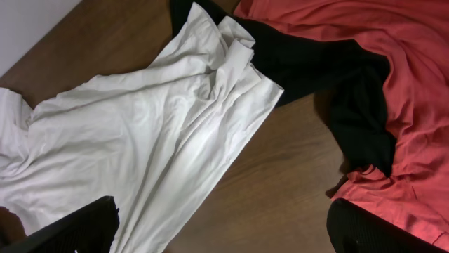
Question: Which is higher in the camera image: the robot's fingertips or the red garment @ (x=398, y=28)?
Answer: The red garment @ (x=398, y=28).

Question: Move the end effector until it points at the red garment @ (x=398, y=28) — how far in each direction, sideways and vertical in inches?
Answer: 8 in right, 3 in up.

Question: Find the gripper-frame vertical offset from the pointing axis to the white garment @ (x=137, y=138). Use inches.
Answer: 5 in down.

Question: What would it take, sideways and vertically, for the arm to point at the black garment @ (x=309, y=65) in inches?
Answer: 5 in right, 1 in up.

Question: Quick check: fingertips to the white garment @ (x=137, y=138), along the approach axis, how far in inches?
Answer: 12 in.

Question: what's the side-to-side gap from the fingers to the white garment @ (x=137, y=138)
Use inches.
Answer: 6 in left.

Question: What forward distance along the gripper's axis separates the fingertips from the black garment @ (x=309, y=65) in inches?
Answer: 10 in.

